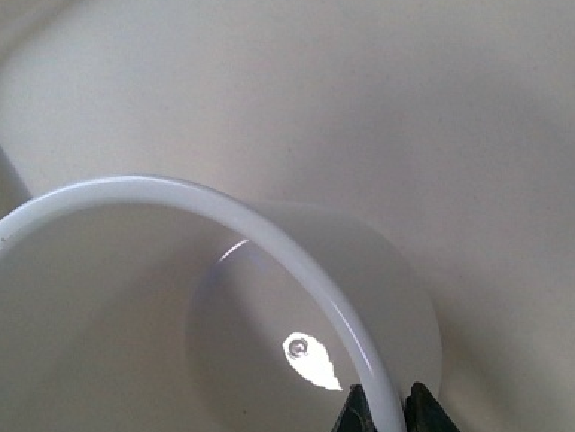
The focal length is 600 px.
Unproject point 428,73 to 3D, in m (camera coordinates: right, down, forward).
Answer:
(0.045, -0.045, 0.190)

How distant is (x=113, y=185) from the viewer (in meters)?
0.091

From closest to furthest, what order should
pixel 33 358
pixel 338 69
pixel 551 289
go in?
pixel 33 358, pixel 551 289, pixel 338 69

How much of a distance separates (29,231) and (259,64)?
12.0cm

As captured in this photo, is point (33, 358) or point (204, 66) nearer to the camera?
point (33, 358)

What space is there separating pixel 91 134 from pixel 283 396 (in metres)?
0.108

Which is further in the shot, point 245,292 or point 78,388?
point 245,292

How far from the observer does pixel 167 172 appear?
202mm

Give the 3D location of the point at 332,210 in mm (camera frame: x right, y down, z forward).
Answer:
(15, -1, 189)

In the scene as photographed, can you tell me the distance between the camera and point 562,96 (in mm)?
181

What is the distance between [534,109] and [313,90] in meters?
0.070

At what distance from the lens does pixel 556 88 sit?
18.1cm

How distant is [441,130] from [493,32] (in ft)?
0.116

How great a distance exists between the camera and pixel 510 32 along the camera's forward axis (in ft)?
0.613

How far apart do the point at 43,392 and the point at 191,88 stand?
0.370ft

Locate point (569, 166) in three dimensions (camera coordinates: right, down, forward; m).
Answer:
(0.087, -0.016, 0.177)

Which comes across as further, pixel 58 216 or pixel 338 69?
pixel 338 69

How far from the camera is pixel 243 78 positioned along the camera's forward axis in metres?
0.202

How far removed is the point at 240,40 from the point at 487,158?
0.089m

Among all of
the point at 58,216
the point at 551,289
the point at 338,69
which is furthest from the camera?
the point at 338,69

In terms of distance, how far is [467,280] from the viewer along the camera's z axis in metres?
0.179

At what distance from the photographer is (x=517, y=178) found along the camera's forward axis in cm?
18.0

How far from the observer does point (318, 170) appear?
193mm
